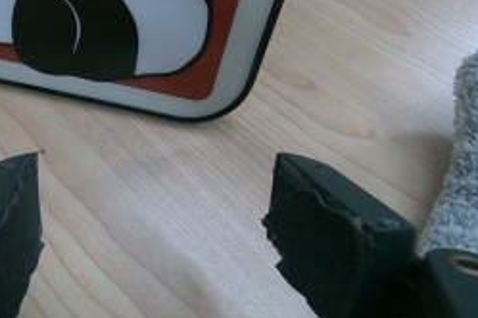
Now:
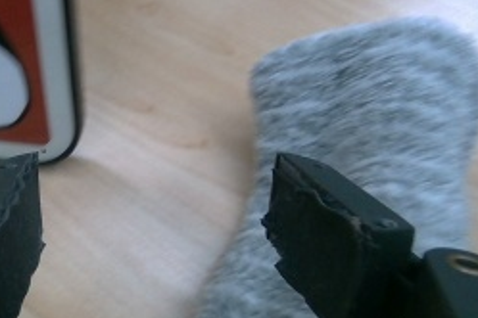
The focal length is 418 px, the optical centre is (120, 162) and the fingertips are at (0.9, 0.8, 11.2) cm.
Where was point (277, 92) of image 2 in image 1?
out of view
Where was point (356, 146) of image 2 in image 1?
out of view
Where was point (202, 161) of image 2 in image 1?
[369, 154]
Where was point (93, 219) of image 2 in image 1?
[240, 195]
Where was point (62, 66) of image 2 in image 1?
[258, 15]
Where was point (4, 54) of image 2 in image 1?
out of view
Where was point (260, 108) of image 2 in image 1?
out of view
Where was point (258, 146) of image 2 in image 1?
[461, 149]
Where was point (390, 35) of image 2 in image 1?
out of view
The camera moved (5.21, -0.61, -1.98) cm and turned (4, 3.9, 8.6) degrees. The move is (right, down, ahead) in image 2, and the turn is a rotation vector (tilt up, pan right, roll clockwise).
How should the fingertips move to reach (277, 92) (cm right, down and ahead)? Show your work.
Same point in image 1: out of view, so can't triangulate
Depth ~ 16.8 cm
Right of the camera = (x - centre x) * depth / focal length = (277 - 120) * 16.8 / 418 = 6.3 cm
Down from the camera = (y - centre y) * depth / focal length = (92 - 162) * 16.8 / 418 = -2.8 cm
From the fingertips = (right, down, depth) - fingertips = (6.3, -2.8, 16.8) - (0.9, 0.8, 11.2) = (5.4, -3.6, 5.6) cm
Would closing now pinch that exact spot? no
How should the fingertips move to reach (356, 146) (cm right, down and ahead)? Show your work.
Same point in image 1: out of view, so can't triangulate
Depth ~ 14.0 cm
Right of the camera = (x - centre x) * depth / focal length = (356 - 120) * 14.0 / 418 = 7.9 cm
Down from the camera = (y - centre y) * depth / focal length = (146 - 162) * 14.0 / 418 = -0.5 cm
From the fingertips = (right, down, depth) - fingertips = (7.9, -0.5, 14.0) - (0.9, 0.8, 11.2) = (7.0, -1.3, 2.8) cm
Would closing now pinch that exact spot? no
